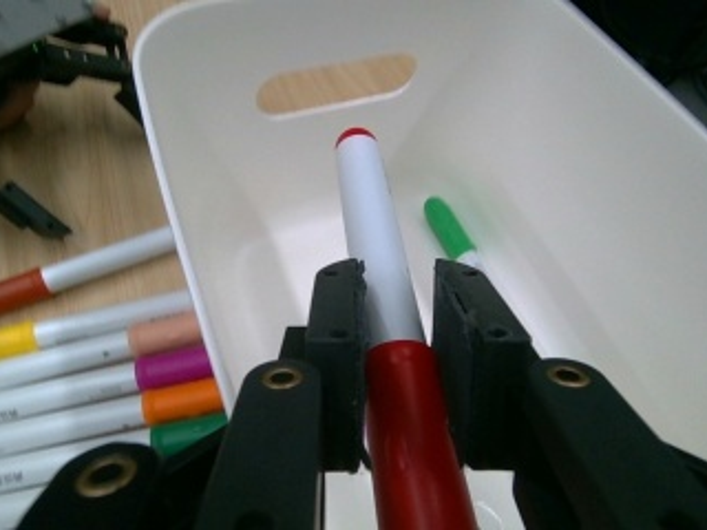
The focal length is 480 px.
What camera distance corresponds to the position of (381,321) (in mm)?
99

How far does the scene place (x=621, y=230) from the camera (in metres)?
0.21

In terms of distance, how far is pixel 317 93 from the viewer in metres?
0.37

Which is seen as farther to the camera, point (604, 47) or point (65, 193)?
point (65, 193)

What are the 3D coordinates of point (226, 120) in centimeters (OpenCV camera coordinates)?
(-5.7, -6.5, 21.7)

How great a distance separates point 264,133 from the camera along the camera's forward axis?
23.5 centimetres

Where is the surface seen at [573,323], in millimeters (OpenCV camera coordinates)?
(118, 31, 256)

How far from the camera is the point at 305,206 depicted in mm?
295

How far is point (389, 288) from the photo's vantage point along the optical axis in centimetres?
10.6

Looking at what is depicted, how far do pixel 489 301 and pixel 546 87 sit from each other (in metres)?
0.18

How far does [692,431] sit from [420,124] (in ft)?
0.66

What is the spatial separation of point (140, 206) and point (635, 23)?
1643 mm

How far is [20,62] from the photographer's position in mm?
258

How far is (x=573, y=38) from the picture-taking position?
0.673ft

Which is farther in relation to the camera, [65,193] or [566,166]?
[65,193]

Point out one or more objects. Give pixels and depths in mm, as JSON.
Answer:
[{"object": "green marker", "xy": [447, 226], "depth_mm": 300}, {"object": "red marker", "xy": [381, 288], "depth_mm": 106}]

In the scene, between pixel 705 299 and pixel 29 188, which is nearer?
pixel 705 299

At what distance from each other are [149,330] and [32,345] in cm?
5.6
